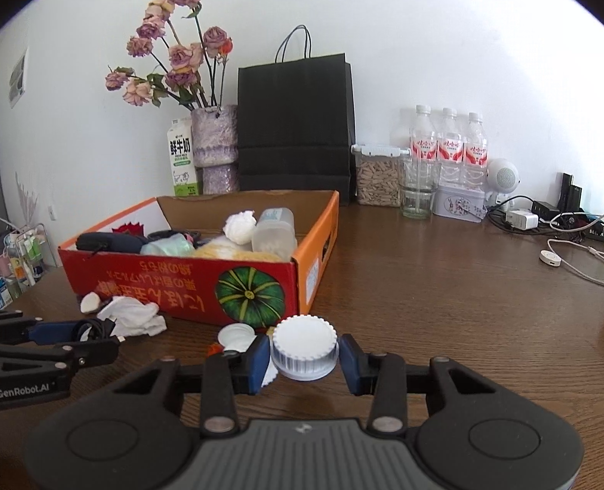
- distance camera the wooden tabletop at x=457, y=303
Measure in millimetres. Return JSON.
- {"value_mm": 257}
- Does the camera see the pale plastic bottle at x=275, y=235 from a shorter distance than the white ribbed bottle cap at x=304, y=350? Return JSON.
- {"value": false}
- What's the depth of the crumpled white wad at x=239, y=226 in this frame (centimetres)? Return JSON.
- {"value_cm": 29.7}
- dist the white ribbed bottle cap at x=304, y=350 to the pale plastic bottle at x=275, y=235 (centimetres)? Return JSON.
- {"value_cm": 16.4}
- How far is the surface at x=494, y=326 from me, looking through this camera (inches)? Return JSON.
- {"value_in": 8.5}
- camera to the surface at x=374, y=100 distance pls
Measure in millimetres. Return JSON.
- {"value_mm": 591}
